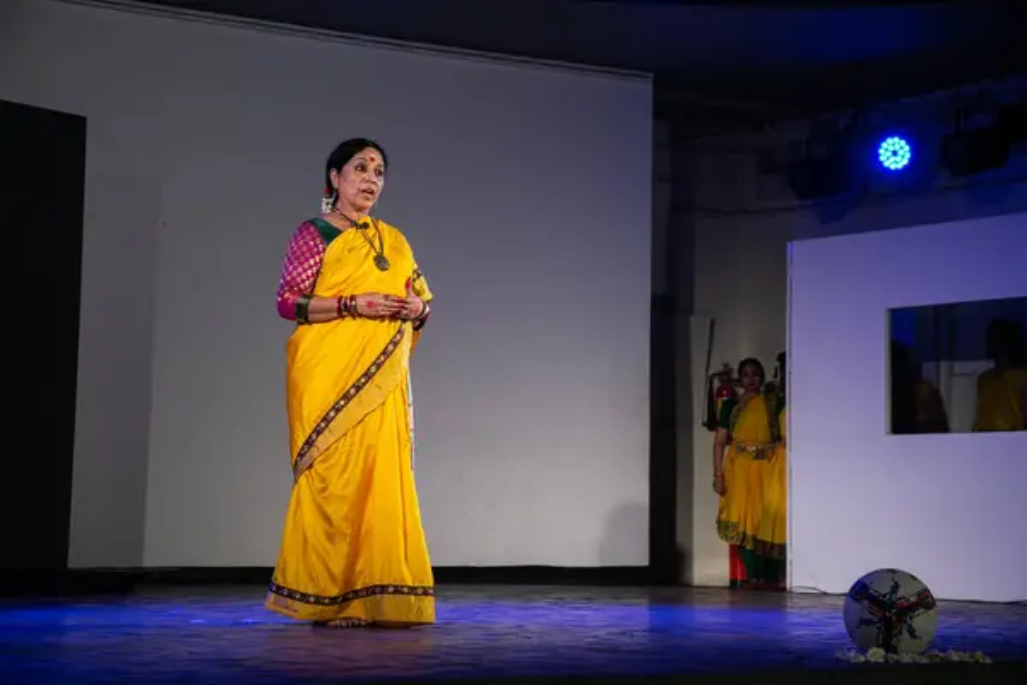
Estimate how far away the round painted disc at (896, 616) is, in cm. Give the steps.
Opposite edges: (842, 611), (937, 611)
Real span ≈ 23.8 cm
Apparent span = 937 - 842 = 95 px
Focal length ≈ 1630 px
Distance = focal length * real span / apparent span = 1630 * 23.8 / 95 = 408.4 cm
